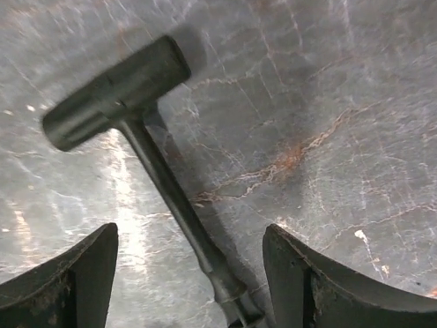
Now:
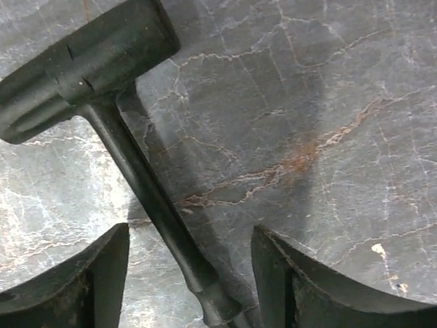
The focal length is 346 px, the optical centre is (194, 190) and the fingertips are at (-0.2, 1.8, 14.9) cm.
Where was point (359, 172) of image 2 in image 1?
[338, 169]
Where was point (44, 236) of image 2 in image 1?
[82, 230]
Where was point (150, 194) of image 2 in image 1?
[170, 192]
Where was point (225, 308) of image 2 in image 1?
[233, 286]
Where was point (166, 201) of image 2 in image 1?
[182, 197]
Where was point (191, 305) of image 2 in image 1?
[204, 289]
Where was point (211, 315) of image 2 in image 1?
[220, 292]
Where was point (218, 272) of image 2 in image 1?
[227, 258]
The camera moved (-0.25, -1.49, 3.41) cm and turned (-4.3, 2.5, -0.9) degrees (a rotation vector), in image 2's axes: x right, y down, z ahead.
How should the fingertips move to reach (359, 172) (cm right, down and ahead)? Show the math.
In image 1: (338, 169)
Lens distortion: small
With the camera's turn undone = (338, 169) rotated by (4.3, -2.5, 0.9) degrees = (322, 145)
Disparity in x = 322 - 359 = -37 px
Pixels from centre = 322 - 194 = 128 px
Depth = (focal length × move right - pixels from centre × move ahead) / disparity = (346 × (-0.25) - 128 × 3.41) / (-37) = (-86.5 - 436.48) / (-37) = -522.98 / (-37) = 14.1 cm
Right of the camera = (x - centre x) × depth / focal length = (359 - 194) × 14.1 / 346 = 6.7 cm
Down from the camera = (y - centre y) × depth / focal length = (172 - 190) × 14.1 / 346 = -0.7 cm
Offset = (right, down, depth) - fingertips = (6.7, -0.7, 14.1) - (-0.2, 1.8, 14.9) = (6.9, -2.5, -0.8) cm
Between the fingers? no
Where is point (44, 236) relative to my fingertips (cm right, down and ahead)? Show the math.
In image 1: (82, 230)
Lens distortion: small
With the camera's turn undone = (82, 230) rotated by (4.3, -2.5, 0.9) degrees = (65, 202)
Disparity in y = 202 - 236 = -34 px
Pixels from centre = 202 - 190 = 12 px
Depth = (focal length × move down - pixels from centre × move ahead) / disparity = (346 × (-1.49) - 12 × 3.41) / (-34) = (-515.54 - 40.92) / (-34) = -556.46 / (-34) = 16.4 cm
Right of the camera = (x - centre x) × depth / focal length = (44 - 194) × 16.4 / 346 = -7.1 cm
Down from the camera = (y - centre y) × depth / focal length = (236 - 190) × 16.4 / 346 = 2.2 cm
Offset = (right, down, depth) - fingertips = (-7.1, 2.2, 16.4) - (-0.2, 1.8, 14.9) = (-6.9, 0.4, 1.5) cm
Between the fingers? no
